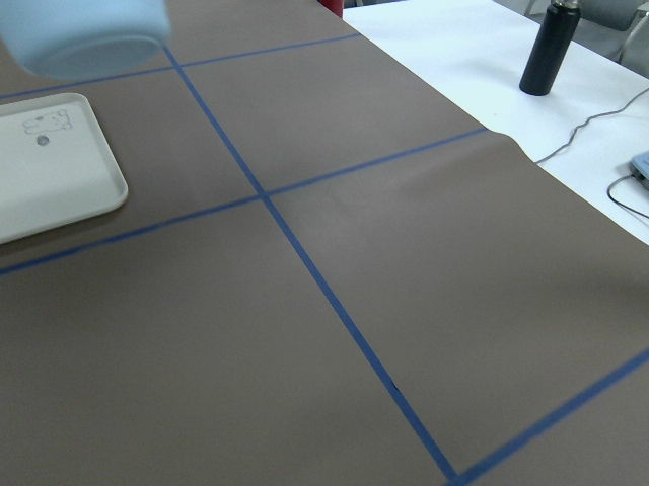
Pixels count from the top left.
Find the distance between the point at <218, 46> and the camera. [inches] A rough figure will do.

37 inches

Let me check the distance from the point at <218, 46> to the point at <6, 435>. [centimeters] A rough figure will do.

78 centimeters

